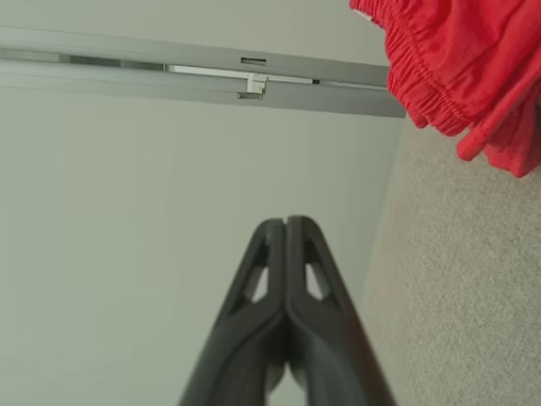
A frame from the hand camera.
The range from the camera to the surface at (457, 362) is 28.7 centimetres.
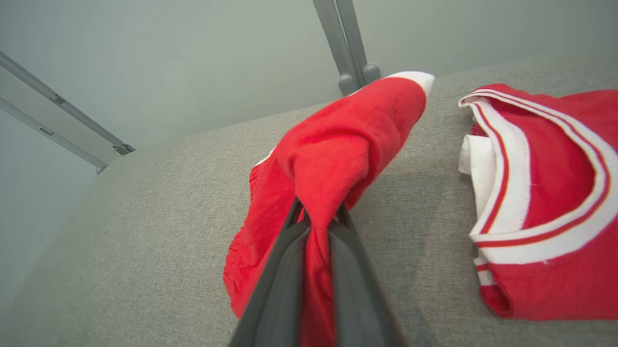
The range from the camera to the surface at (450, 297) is 14.8 centimetres.
